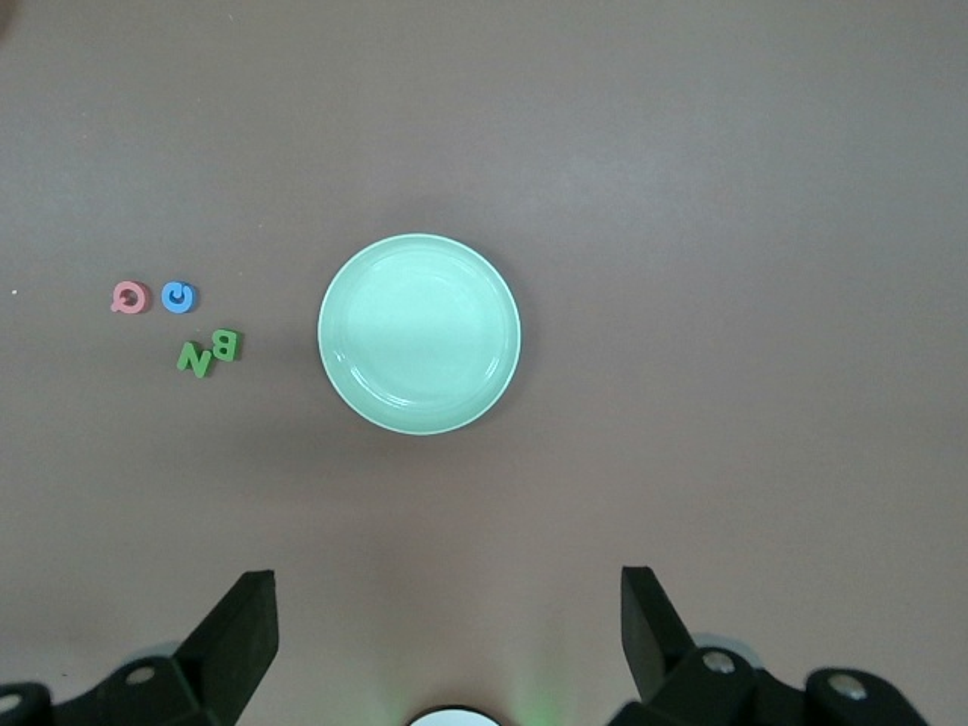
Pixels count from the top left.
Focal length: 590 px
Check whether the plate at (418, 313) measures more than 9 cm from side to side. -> Yes.
